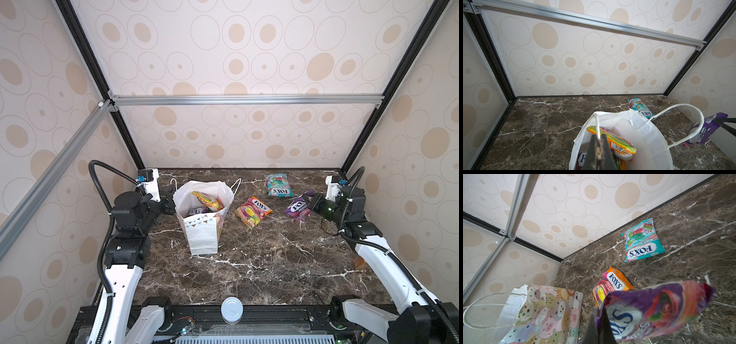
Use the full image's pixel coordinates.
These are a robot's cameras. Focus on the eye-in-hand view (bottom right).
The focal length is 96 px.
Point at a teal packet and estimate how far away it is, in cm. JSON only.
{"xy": [642, 243], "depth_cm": 34.2}
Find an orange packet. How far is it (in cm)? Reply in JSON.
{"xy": [612, 286], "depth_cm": 36.1}
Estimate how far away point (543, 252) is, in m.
0.84
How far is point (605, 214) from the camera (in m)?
0.50
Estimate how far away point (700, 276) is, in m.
0.23
